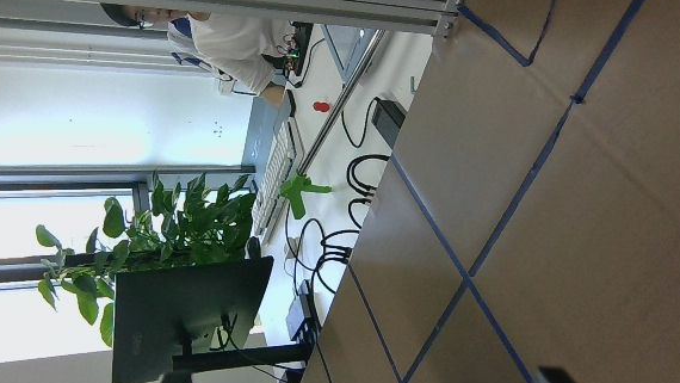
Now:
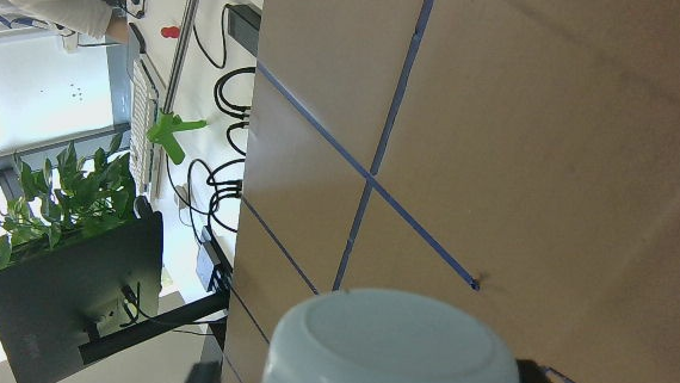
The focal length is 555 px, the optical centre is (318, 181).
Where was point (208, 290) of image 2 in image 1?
[292, 339]
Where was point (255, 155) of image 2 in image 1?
[370, 231]
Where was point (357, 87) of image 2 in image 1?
[473, 198]
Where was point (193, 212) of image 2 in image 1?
[298, 265]
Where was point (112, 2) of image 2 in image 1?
[277, 67]
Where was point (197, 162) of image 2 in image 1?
[313, 221]
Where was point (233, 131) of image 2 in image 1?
[354, 205]
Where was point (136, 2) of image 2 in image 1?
[298, 74]
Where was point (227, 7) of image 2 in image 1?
[376, 100]
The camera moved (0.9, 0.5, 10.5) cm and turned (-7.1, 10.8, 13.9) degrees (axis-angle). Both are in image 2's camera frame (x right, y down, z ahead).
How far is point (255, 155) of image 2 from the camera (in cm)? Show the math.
Same point in image 1: (370, 231)
Lens distortion: small
Corrected for the turn = (370, 231) rotated by (7.1, -10.8, -13.9) degrees = (268, 161)
Parallax in x = 268 − 255 = 13 px
Pixels from centre = 268 − 318 = -50 px
Depth = (focal length × move right − pixels from centre × move ahead) ÷ parallax = (555 × 0.9 − (-50) × 10.5) ÷ 13 = (499.5 − (-525)) ÷ 13 = 1024.5 ÷ 13 = 78.8 cm
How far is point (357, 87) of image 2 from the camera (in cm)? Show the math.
Same point in image 1: (473, 198)
Lens distortion: small
Corrected for the turn = (473, 198) rotated by (7.1, -10.8, -13.9) degrees = (358, 106)
Parallax in y = 106 − 87 = 19 px
Pixels from centre = 106 − 181 = -75 px
Depth = (focal length × move down − pixels from centre × move ahead) ÷ parallax = (555 × 0.5 − (-75) × 10.5) ÷ 19 = (277.5 − (-787.5)) ÷ 19 = 1065 ÷ 19 = 56.1 cm
